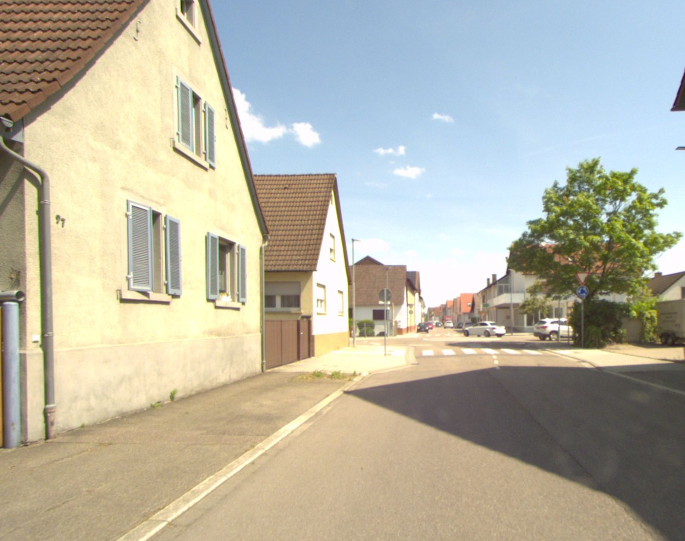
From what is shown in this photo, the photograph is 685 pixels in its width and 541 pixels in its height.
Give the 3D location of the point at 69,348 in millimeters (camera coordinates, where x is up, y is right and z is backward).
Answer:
(-1134, -3630, -7054)

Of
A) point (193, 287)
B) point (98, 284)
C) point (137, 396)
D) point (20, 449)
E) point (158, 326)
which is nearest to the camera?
point (20, 449)

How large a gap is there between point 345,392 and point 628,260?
911 inches

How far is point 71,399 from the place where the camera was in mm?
6945

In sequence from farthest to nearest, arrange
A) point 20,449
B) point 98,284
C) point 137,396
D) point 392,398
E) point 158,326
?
1. point 392,398
2. point 158,326
3. point 137,396
4. point 98,284
5. point 20,449

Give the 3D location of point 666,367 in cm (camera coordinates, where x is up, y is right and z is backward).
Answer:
(-295, 1004, -1232)

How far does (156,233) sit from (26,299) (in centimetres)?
298

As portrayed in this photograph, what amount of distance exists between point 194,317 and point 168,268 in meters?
1.36

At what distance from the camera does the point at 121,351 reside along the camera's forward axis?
807 cm

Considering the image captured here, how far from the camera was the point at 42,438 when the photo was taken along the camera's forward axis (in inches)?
251

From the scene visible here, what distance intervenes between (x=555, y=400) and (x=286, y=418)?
17.2 ft

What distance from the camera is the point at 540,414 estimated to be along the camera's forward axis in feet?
23.5

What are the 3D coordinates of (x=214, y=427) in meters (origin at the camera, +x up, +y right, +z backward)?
(-2.55, -1.96, -7.61)

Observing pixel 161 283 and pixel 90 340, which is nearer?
pixel 90 340

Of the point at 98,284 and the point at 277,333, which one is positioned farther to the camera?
the point at 277,333

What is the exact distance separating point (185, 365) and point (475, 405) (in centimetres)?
579

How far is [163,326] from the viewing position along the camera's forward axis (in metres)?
9.20

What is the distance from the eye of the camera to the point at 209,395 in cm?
1063

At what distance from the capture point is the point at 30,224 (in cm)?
665

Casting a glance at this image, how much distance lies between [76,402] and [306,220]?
15.8m

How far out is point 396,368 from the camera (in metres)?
15.7

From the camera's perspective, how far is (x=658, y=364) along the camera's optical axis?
13.2m

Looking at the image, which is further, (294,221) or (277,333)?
(294,221)
